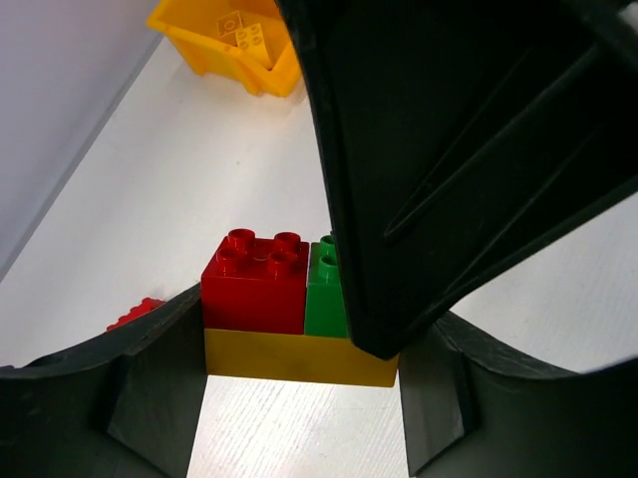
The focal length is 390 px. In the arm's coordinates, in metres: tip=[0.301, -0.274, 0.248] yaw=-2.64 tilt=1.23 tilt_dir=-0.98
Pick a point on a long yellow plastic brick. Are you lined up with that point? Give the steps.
Long yellow plastic brick: at (300, 357)
Going straight down, the gripper lands at: (300, 289)
Offset right in the picture ~ 0.004 m
Offset up in the picture ~ -0.025 m
Picture right, in the arm's axes = (cos(yaw), sin(yaw)) = (cos(-2.64), sin(-2.64)) = (-0.877, -0.481)
Picture up, in the arm's axes = (-sin(yaw), cos(yaw)) = (0.481, -0.877)
Move = offset right * picture right + offset up * picture up = 0.004 * (-0.877, -0.481) + (-0.025) * (0.481, -0.877) = (-0.016, 0.020) m
Target = tip + move = (0.301, -0.274) + (-0.016, 0.020) = (0.285, -0.254) m
Length of the move = sqrt((-0.016)**2 + 0.020**2) = 0.026 m
Lined up (within 0.02 m)? 0.026 >= 0.02, so no
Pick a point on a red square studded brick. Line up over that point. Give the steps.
Red square studded brick: at (254, 280)
Going straight down, the gripper lands at: (300, 289)
Offset right in the picture ~ -0.005 m
Offset up in the picture ~ -0.004 m
Picture right, in the arm's axes = (cos(yaw), sin(yaw)) = (cos(-2.64), sin(-2.64)) = (-0.877, -0.481)
Picture up, in the arm's axes = (-sin(yaw), cos(yaw)) = (0.481, -0.877)
Move = offset right * picture right + offset up * picture up = -0.005 * (-0.877, -0.481) + (-0.004) * (0.481, -0.877) = (0.002, 0.006) m
Target = tip + move = (0.301, -0.274) + (0.002, 0.006) = (0.303, -0.268) m
Length of the move = sqrt(0.002**2 + 0.006**2) = 0.006 m
Already lined up (within 0.02 m)? 0.006 < 0.02, so yes
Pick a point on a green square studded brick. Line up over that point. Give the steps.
Green square studded brick: at (324, 293)
Going straight down, the gripper lands at: (300, 289)
Offset right in the picture ~ 0.016 m
Offset up in the picture ~ -0.008 m
Picture right, in the arm's axes = (cos(yaw), sin(yaw)) = (cos(-2.64), sin(-2.64)) = (-0.877, -0.481)
Picture up, in the arm's axes = (-sin(yaw), cos(yaw)) = (0.481, -0.877)
Move = offset right * picture right + offset up * picture up = 0.016 * (-0.877, -0.481) + (-0.008) * (0.481, -0.877) = (-0.018, -0.001) m
Target = tip + move = (0.301, -0.274) + (-0.018, -0.001) = (0.283, -0.275) m
Length of the move = sqrt((-0.018)**2 + (-0.001)**2) = 0.018 m
Already lined up (within 0.02 m)? 0.018 < 0.02, so yes
